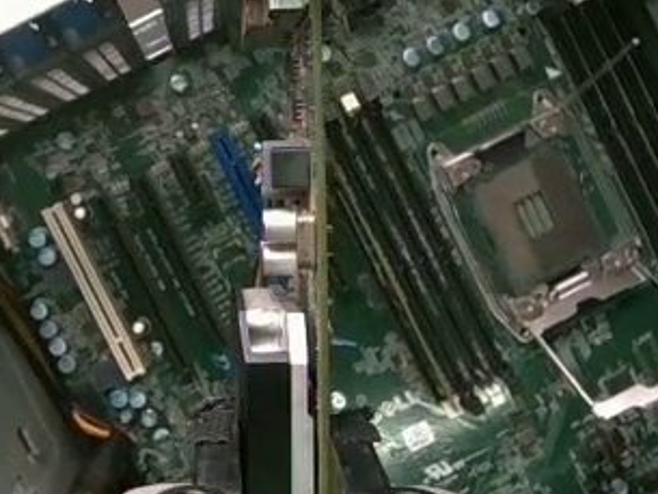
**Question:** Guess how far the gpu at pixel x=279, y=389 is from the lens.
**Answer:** 136mm

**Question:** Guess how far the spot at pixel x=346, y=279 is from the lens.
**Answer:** 399mm

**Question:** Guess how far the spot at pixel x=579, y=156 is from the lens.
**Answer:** 409mm

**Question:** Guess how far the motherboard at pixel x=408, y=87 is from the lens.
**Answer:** 396mm

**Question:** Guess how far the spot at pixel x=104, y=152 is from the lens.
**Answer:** 379mm

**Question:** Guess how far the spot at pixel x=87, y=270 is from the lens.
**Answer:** 368mm

